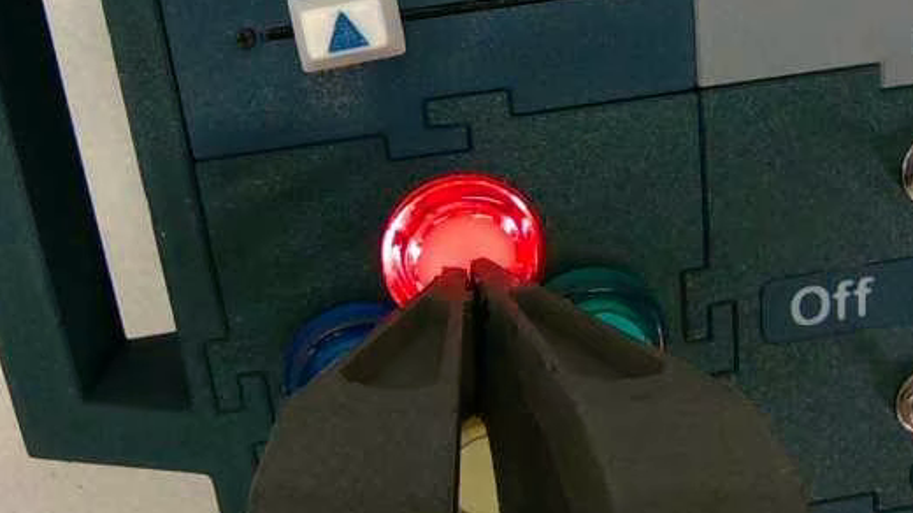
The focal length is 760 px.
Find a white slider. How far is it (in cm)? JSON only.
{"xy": [346, 25], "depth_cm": 12.8}
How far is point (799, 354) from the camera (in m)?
0.165
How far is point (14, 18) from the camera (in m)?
0.149
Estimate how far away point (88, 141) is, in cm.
23.3
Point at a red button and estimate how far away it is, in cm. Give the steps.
Pixel: (464, 231)
Edge pixels: (379, 247), (540, 220)
Size in the image = √((540 − 379)² + (247 − 220)²) = 163 px
Physical size ≈ 3.3 cm
Distance = focal length × physical size / size in the image = 760 × 3.3 / 163 = 15.4 cm
